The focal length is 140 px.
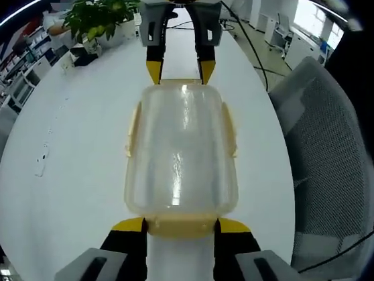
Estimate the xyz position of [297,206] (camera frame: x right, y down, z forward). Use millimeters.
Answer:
(302, 168, 261)

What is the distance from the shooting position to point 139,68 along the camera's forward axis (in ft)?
1.21

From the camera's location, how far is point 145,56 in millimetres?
409

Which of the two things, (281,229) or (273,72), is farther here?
(273,72)

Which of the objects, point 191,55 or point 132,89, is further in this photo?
point 191,55

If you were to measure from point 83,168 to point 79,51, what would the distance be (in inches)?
26.08

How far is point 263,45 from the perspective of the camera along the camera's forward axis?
2.50m

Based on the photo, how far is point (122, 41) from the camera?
48.9 centimetres

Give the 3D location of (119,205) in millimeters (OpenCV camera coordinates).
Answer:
(-109, 103, 193)

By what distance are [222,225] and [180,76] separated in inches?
13.57

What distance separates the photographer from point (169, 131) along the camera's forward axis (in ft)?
0.51

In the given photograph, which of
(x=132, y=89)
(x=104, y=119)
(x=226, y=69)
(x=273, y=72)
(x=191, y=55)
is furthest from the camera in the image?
(x=273, y=72)

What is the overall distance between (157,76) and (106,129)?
16.8 cm

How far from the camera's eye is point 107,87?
0.34 m

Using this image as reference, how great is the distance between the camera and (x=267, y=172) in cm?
22.2

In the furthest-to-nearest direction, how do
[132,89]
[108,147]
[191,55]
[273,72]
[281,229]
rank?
[273,72] > [191,55] > [132,89] > [108,147] > [281,229]

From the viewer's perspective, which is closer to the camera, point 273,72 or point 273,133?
point 273,133

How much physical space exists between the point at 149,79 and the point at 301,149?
1.452 feet

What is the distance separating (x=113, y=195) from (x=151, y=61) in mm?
213

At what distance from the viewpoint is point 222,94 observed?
310mm

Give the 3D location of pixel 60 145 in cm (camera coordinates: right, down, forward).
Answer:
(-31.1, 0.3, 24.7)

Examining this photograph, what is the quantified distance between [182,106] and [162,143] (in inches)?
2.07

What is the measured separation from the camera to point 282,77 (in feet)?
6.18
